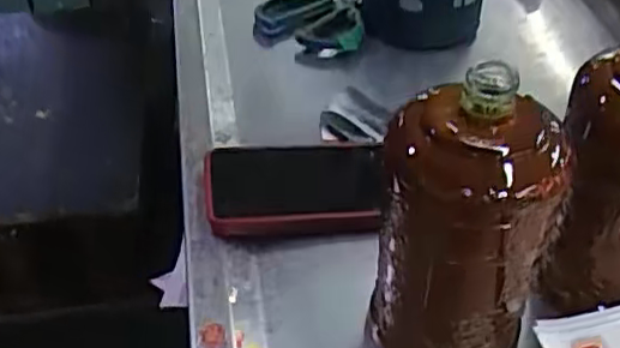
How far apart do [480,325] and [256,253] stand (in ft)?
0.535

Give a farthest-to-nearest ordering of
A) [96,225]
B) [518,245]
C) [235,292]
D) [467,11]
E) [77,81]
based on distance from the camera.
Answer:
[77,81]
[96,225]
[467,11]
[235,292]
[518,245]

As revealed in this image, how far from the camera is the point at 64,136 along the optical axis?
4.077 ft

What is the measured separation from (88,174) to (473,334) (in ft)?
2.741

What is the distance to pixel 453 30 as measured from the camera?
28.71 inches

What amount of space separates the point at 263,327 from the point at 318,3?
14.87 inches

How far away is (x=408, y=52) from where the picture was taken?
73.8 cm

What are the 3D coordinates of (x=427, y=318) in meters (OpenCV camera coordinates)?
(0.063, 0.078, 0.417)

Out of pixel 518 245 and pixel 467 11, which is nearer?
pixel 518 245

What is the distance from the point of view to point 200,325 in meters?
0.468

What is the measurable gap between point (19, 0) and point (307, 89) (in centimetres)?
142.6

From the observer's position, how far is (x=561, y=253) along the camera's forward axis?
486 mm

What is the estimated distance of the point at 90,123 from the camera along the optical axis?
125.0cm

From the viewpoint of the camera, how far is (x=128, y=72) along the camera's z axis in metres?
1.205

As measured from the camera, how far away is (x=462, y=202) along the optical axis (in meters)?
0.348

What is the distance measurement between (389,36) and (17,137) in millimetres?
751

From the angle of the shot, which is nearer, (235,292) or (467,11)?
(235,292)

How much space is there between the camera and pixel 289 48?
75.0 cm

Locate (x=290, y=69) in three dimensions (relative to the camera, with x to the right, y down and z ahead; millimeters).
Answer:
(-17, -96, 733)

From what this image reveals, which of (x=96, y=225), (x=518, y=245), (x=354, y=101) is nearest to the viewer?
(x=518, y=245)

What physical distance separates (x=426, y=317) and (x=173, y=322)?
78.2cm

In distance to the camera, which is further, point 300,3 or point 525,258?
point 300,3

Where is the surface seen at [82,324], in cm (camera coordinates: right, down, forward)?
(-33.6, 22.3, 117.4)
